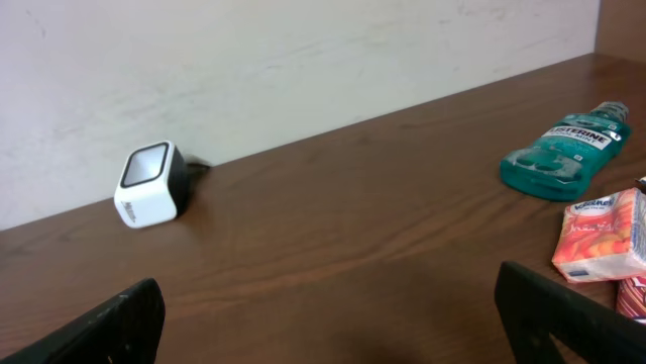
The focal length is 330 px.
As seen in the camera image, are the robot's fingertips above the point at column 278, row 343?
Yes.
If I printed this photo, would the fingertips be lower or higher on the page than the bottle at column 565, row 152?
In the photo, the fingertips appear lower than the bottle at column 565, row 152.
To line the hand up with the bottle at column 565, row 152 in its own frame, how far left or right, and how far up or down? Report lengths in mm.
You'd move 243 mm to the right and 37 mm down.
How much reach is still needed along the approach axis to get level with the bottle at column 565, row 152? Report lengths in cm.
About 23.6 cm.
